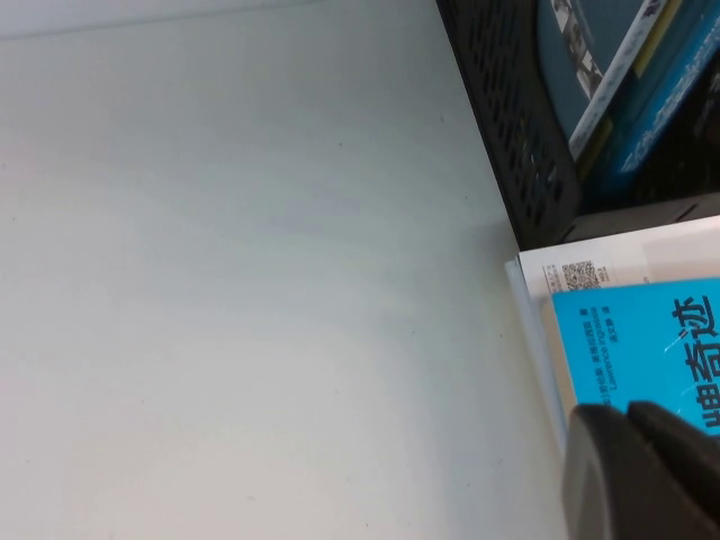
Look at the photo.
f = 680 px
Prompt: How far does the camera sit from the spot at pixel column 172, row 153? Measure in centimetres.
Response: 51.3cm.

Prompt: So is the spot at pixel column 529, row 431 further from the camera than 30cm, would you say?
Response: yes

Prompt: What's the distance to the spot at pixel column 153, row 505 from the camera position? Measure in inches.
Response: That's 16.3in.

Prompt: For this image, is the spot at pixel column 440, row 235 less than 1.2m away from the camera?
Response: yes

